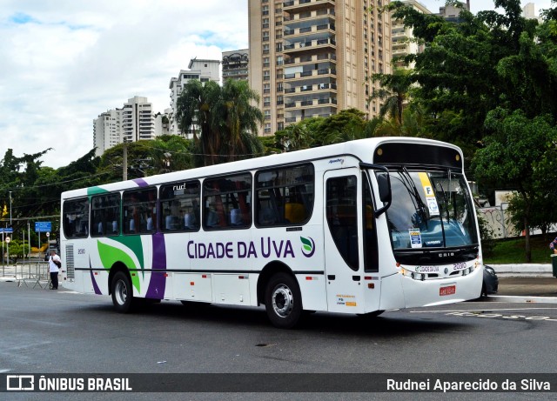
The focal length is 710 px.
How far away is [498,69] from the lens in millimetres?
24859

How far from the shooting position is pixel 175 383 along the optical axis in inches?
324

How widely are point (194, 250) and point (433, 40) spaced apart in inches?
816

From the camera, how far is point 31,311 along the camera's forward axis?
18172mm

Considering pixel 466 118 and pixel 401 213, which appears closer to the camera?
pixel 401 213

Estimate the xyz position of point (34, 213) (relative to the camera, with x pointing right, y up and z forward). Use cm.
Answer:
(-2755, -147, 7988)

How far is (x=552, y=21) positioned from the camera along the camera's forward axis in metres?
26.5

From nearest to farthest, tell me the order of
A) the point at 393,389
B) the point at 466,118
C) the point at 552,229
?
the point at 393,389, the point at 466,118, the point at 552,229

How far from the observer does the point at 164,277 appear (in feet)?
51.1

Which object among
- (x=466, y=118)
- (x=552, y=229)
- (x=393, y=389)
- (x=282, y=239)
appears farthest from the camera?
(x=552, y=229)

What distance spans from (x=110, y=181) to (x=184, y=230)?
196ft

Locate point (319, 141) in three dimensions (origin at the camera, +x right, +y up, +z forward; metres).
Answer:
(4.13, 5.92, 70.75)

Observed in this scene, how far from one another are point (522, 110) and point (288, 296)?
17591 millimetres

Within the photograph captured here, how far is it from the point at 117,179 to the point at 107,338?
61880 mm

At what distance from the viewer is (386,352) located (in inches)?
383

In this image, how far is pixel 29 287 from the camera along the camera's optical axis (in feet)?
110

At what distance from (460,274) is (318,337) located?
2526mm

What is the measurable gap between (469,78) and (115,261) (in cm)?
1682

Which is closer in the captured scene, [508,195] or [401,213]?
[401,213]

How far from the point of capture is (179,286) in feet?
49.4

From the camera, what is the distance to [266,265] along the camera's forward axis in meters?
12.8

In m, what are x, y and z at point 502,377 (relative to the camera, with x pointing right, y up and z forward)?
(2.46, -1.95, 7.78)

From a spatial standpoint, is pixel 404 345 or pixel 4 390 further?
pixel 404 345
